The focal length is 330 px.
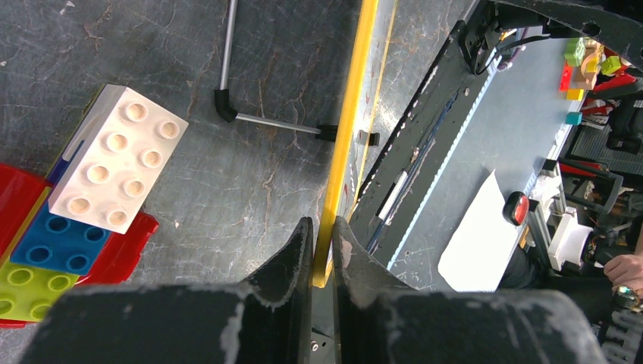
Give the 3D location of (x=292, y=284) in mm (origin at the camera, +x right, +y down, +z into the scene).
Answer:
(-8, 24, 76)

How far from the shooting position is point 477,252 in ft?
2.071

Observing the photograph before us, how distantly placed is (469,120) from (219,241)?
40.9 cm

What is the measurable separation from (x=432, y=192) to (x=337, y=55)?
26.1 centimetres

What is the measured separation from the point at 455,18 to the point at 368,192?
0.830 ft

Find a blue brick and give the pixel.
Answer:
(54, 242)

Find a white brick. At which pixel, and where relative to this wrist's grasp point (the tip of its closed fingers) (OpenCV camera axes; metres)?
(114, 167), offset (-0.095, -0.026, 0.000)

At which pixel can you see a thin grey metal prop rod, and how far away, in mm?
[226,67], 245 mm

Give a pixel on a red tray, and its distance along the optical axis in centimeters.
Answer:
[125, 246], 20.6 centimeters

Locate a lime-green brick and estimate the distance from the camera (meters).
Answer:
(19,288), 0.159 meters

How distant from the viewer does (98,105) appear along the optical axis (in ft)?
0.578

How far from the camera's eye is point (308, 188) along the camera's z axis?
32.8 centimetres

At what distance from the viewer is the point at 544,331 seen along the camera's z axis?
3.3 cm

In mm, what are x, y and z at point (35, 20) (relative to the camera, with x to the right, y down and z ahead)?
(-157, -88, 176)

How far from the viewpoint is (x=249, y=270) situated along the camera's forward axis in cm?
30.6

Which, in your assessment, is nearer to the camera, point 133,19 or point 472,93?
point 133,19

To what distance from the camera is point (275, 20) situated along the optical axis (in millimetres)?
263

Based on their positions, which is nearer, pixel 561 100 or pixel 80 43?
pixel 80 43

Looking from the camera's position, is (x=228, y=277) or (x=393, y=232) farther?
(x=393, y=232)

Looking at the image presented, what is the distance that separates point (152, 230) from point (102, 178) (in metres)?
0.078

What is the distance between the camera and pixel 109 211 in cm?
15.2

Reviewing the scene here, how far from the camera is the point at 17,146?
0.601ft
